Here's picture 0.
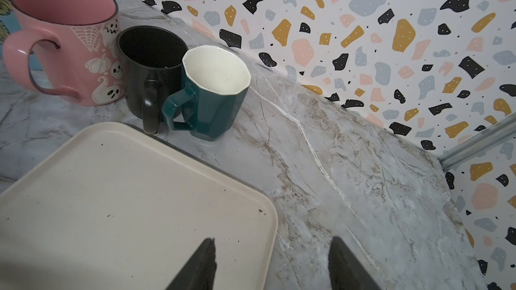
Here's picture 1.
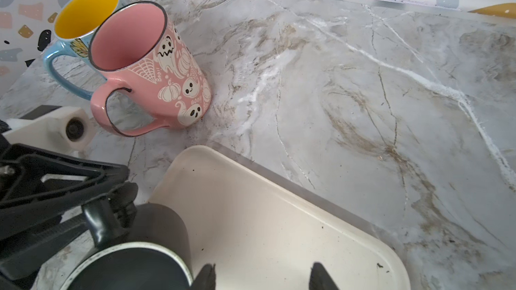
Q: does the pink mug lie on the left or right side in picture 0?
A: left
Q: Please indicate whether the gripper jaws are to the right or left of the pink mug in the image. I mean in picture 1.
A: right
